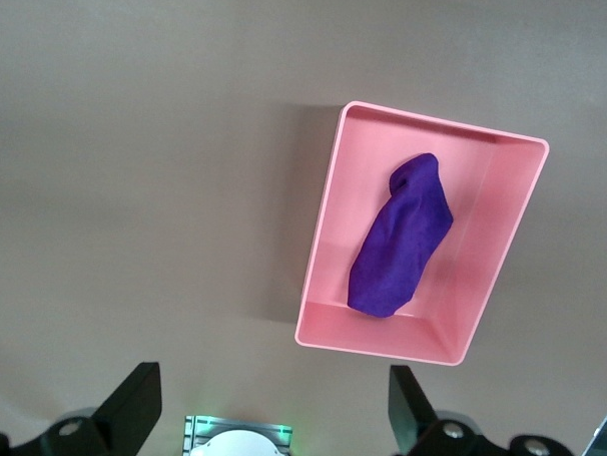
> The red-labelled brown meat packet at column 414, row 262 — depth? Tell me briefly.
I don't see a red-labelled brown meat packet.
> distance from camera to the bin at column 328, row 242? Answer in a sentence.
The distance from the camera to the bin at column 328, row 242 comes out to 0.580 metres.
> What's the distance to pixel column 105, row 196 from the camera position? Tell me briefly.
Pixel column 105, row 196 sits 0.547 metres from the camera.
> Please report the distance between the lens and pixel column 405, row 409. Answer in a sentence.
Pixel column 405, row 409 has a depth from the camera of 0.124 metres.
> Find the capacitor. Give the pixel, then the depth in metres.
This photo doesn't show any capacitor.
